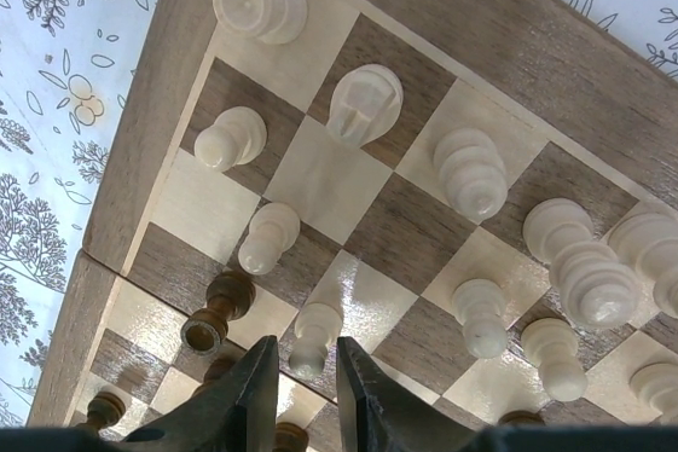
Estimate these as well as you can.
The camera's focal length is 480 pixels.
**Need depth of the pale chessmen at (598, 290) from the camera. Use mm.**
97

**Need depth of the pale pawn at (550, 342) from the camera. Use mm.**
145

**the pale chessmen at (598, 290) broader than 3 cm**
Nope

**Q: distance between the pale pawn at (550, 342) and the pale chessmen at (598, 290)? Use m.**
0.053

